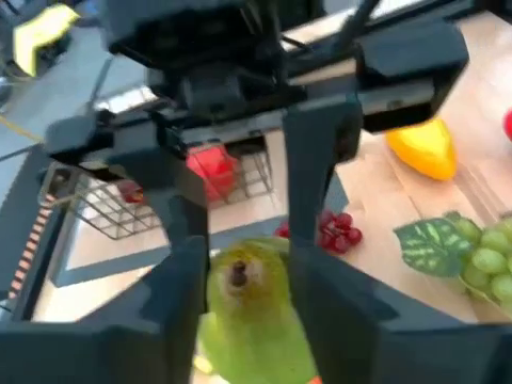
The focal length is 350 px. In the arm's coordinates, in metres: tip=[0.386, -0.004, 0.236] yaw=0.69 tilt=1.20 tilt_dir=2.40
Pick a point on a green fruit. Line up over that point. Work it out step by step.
Green fruit: at (490, 261)
Going straight down, the gripper lands at: (270, 302)
Offset right in the picture ≈ 0.138 m
Offset up in the picture ≈ 0.083 m
Picture right, in the arm's axes = (cos(yaw), sin(yaw)) = (cos(0.69), sin(0.69)) = (0.771, 0.637)
Picture up, in the arm's axes = (-sin(yaw), cos(yaw)) = (-0.637, 0.771)
Move = offset right × picture right + offset up × picture up = 0.138 × (0.771, 0.637) + 0.083 × (-0.637, 0.771) = (0.054, 0.152) m
Target = tip + move = (0.386, -0.004) + (0.054, 0.152) = (0.440, 0.148) m
Distance to move = √(0.054² + 0.152²) = 0.161 m
Lined up to begin with (within 0.02 m)? 0.161 ≥ 0.02, so no
